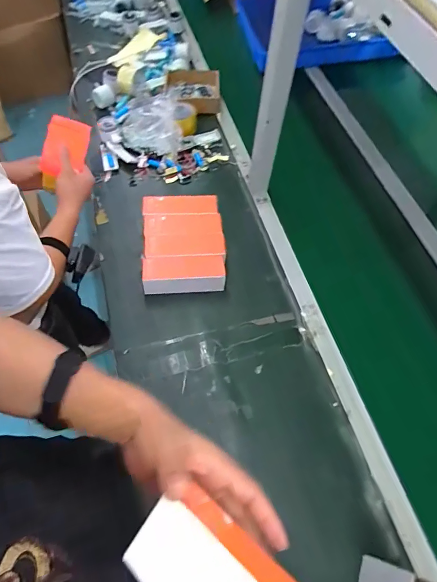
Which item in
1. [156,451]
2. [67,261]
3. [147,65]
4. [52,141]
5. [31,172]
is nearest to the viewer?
[156,451]

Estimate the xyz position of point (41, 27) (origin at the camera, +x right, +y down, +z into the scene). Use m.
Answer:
(-0.875, -1.304, 1.734)

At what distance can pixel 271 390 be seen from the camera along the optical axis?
75.7 cm

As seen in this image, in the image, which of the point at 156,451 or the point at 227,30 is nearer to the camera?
the point at 156,451

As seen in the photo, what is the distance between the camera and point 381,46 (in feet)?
3.788

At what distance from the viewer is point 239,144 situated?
1.054 metres

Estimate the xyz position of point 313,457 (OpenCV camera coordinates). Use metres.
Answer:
(0.168, 0.299, 0.718)

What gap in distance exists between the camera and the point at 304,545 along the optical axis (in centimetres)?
66.2

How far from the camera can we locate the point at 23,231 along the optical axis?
0.468 m

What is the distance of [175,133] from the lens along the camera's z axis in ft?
3.261

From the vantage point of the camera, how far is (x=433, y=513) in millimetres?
1075

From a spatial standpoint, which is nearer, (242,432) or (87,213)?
(242,432)

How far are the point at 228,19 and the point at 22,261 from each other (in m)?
1.250

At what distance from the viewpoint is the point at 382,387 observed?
3.942ft

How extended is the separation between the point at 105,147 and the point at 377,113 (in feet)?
3.012

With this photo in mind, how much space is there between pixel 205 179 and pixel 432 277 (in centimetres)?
67.0

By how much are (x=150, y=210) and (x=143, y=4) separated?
1.019 meters

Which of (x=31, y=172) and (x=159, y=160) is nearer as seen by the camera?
(x=31, y=172)

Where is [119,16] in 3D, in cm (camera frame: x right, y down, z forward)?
(-36.6, -101.2, 131.3)

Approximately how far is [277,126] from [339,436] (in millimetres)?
624

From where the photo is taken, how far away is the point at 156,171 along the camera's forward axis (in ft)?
3.320

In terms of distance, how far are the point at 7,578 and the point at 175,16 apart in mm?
1540

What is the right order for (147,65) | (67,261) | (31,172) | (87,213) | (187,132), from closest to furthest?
(67,261) < (31,172) < (87,213) < (187,132) < (147,65)
